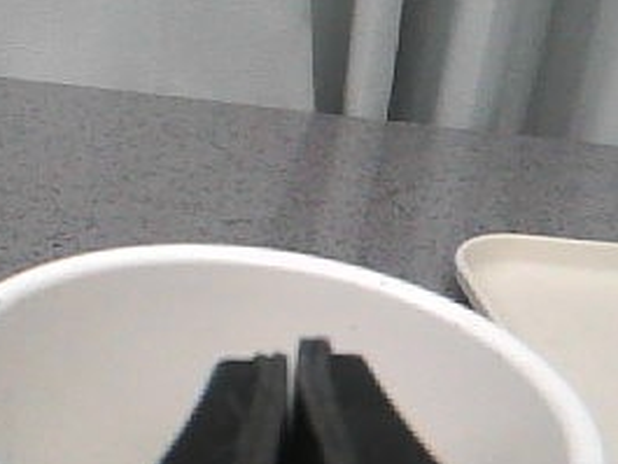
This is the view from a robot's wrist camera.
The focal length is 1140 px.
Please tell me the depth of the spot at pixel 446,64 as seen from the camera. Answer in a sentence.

The depth of the spot at pixel 446,64 is 0.663 metres.

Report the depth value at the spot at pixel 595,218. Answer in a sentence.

The estimated depth of the spot at pixel 595,218 from the camera is 0.533 metres.

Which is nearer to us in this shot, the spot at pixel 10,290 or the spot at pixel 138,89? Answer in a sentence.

Between the spot at pixel 10,290 and the spot at pixel 138,89, the one that comes first in depth is the spot at pixel 10,290.

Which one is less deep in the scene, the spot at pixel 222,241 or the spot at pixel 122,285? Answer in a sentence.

Of the two, the spot at pixel 222,241 and the spot at pixel 122,285, the one nearest the camera is the spot at pixel 122,285.

